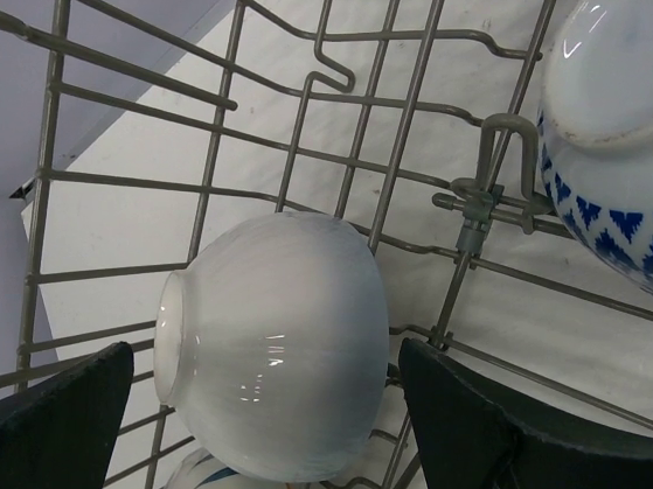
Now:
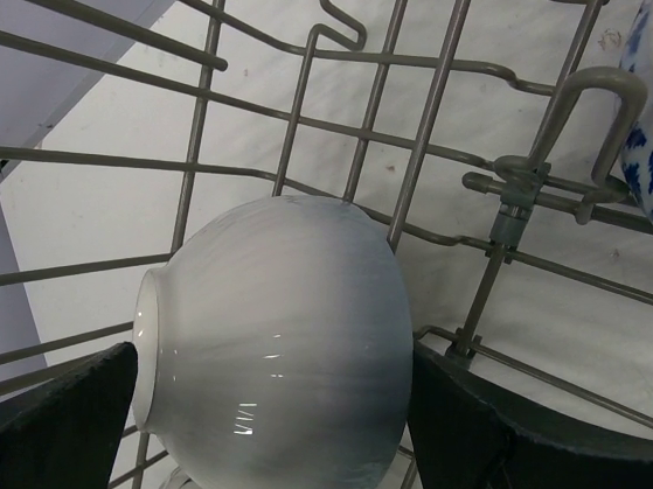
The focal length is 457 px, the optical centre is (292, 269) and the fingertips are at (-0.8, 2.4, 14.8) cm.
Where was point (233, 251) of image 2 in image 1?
[242, 251]
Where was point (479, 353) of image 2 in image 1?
[452, 346]
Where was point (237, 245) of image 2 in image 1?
[246, 247]
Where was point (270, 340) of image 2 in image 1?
[273, 326]
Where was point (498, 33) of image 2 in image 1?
[463, 79]
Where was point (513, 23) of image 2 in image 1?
[475, 71]
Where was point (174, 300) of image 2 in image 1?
[195, 295]
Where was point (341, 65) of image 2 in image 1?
[333, 105]
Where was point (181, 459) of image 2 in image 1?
[199, 428]
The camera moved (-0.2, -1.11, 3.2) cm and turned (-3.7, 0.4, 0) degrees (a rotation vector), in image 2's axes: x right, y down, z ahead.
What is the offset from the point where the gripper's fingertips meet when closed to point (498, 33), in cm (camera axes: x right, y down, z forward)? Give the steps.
Match in image 1: (463, 79)
Lens distortion: small
With the camera's turn undone = (463, 79) rotated by (3.7, -0.4, 0) degrees = (464, 44)
Disparity in x = 464 − 498 = -34 px
Pixels from centre = 464 − 292 = 172 px
Depth = (focal length × move right − pixels from centre × move ahead) ÷ disparity = (457 × (-0.2) − 172 × 3.2) ÷ (-34) = (-91.4 − 550.4) ÷ (-34) = -641.8 ÷ (-34) = 18.9 cm
Right of the camera ≈ 8.6 cm
Down from the camera ≈ -9.9 cm
Offset = (right, down, depth) − fingertips = (8.6, -9.9, 18.9) − (-0.8, 2.4, 14.8) = (9.4, -12.3, 4.1) cm
Would closing now pinch that exact spot? no
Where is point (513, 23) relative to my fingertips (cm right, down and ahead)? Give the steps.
Match in image 1: (475, 71)
Lens distortion: small
With the camera's turn undone = (475, 71) rotated by (3.7, -0.4, 0) degrees = (477, 36)
Disparity in x = 477 − 513 = -36 px
Pixels from centre = 477 − 292 = 185 px
Depth = (focal length × move right − pixels from centre × move ahead) ÷ disparity = (457 × (-0.2) − 185 × 3.2) ÷ (-36) = (-91.4 − 592) ÷ (-36) = -683.4 ÷ (-36) = 19.0 cm
Right of the camera ≈ 9.3 cm
Down from the camera ≈ -10.4 cm
Offset = (right, down, depth) − fingertips = (9.3, -10.4, 19.0) − (-0.8, 2.4, 14.8) = (10.1, -12.8, 4.2) cm
Would closing now pinch that exact spot? no
